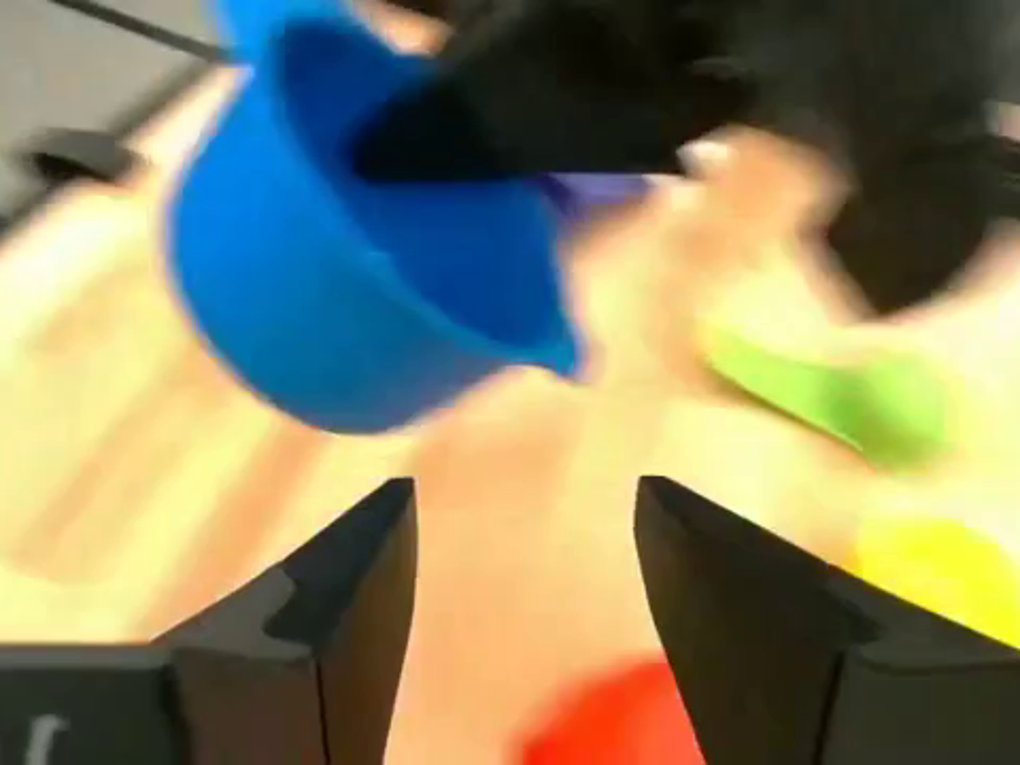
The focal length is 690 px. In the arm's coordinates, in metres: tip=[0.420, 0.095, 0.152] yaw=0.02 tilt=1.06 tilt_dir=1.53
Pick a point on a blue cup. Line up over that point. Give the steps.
Blue cup: pixel (349, 268)
Going straight down, the gripper lands at: (436, 740)
Error right in the image ≈ -0.030 m
Error up in the image ≈ 0.028 m
Image right, in the arm's axes = (cos(yaw), sin(yaw)) = (cos(0.02), sin(0.02)) = (1.000, 0.020)
Image up, in the arm's axes = (-sin(yaw), cos(yaw)) = (-0.020, 1.000)
Move = error right × image right + error up × image up = -0.030 × (1.000, 0.020) + 0.028 × (-0.020, 1.000) = (-0.031, 0.027) m
Goal = tip + move = (0.420, 0.095) + (-0.031, 0.027) = (0.389, 0.122) m
Length of the move = √((-0.031)² + 0.027²) = 0.041 m
Lined up to begin with (within 0.02 m)? 0.041 ≥ 0.02, so no
